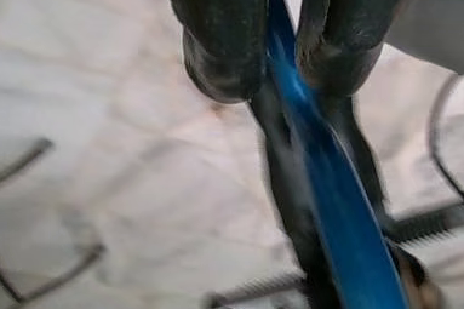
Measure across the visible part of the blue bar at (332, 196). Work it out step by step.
Real size ≈ 1.1 cm
Endpoints: (314, 202), (362, 187)
Apparent size = √((362 − 314)² + (202 − 187)²) = 50 px
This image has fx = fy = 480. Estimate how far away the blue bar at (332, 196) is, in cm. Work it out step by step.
Distance from the camera = focal length × real size / apparent size = 480 × 1.1 / 50 = 10.6 cm
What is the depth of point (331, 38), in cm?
8.0
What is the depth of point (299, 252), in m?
0.207
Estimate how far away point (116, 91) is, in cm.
101.9
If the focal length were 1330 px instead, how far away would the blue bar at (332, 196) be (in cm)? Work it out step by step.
Distance from the camera = focal length × real size / apparent size = 1330 × 1.1 / 50 = 29.3 cm
